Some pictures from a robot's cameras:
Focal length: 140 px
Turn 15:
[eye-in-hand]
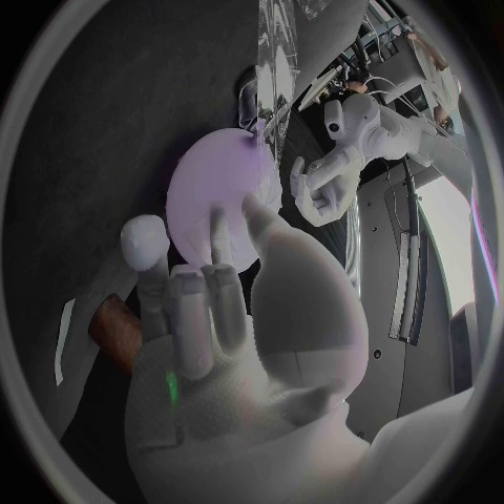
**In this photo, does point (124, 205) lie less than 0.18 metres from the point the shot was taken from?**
Yes.

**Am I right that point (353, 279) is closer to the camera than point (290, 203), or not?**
No.

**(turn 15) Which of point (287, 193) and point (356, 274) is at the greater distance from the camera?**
Point (356, 274).

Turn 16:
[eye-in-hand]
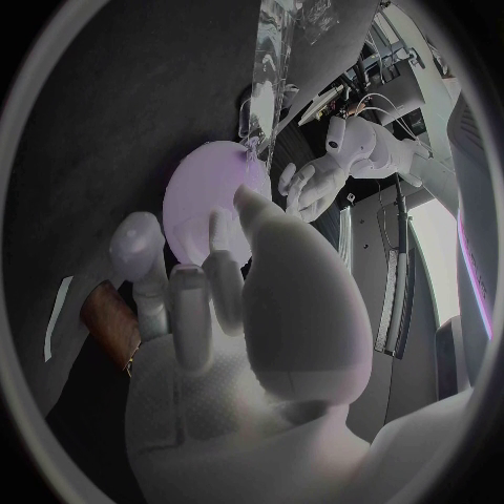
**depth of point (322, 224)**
1.78 metres.

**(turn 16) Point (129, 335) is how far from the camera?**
0.17 metres.

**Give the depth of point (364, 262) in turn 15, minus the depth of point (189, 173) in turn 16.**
1.33 metres.

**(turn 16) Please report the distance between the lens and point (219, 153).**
0.14 metres.

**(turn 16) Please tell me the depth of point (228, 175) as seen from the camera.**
0.13 metres.

